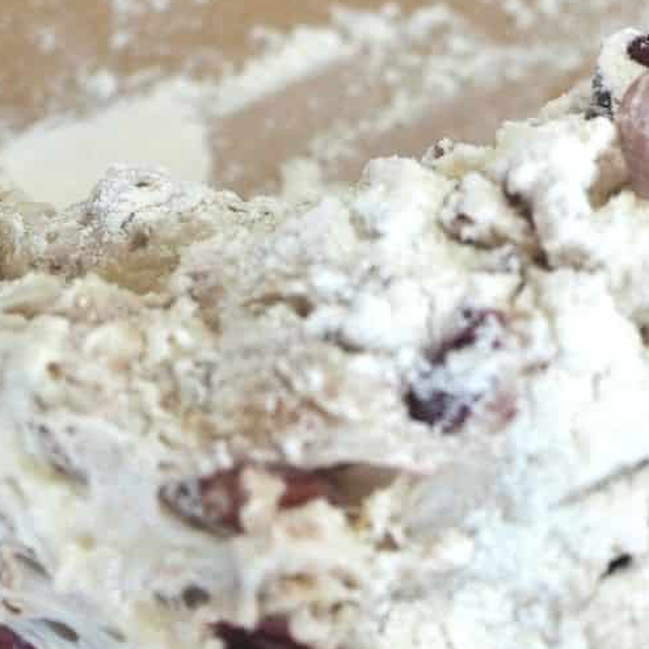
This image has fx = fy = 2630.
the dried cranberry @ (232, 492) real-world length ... 1.8 cm
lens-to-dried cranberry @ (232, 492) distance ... 27.4 cm
